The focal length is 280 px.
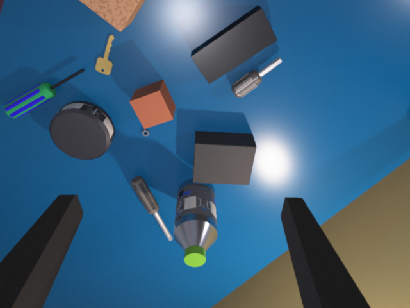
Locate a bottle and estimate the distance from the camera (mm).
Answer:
[195, 220], 414 mm

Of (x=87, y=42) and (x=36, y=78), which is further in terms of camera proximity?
(x=36, y=78)

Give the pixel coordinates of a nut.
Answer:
[145, 134]

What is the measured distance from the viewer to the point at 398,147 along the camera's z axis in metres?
0.467

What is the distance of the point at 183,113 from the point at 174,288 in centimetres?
46.0

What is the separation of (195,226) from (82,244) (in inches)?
12.15

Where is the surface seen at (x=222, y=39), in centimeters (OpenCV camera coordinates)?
(2.2, -13.8, 34.5)

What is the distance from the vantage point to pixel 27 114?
426 millimetres

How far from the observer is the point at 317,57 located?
1.264 feet

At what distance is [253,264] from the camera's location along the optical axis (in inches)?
24.94

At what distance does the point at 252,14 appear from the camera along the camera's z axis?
1.084ft

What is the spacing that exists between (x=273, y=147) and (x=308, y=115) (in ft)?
0.239

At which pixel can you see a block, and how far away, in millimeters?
(153, 104), 373 millimeters

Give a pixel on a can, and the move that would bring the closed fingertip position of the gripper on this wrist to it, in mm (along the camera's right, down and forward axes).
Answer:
(82, 130), offset (-163, -54, 284)

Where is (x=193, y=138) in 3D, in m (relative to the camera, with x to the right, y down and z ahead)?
(-0.018, -0.024, 0.453)

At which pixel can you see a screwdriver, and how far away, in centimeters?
(251, 80), 38.0 centimeters

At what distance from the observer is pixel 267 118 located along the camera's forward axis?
1.427ft

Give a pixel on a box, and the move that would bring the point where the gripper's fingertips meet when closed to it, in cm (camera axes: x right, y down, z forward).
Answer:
(223, 158), offset (3.7, -1.5, 30.7)

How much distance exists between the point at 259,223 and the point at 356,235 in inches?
8.84

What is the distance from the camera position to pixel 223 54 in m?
0.355

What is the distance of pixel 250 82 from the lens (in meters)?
0.381
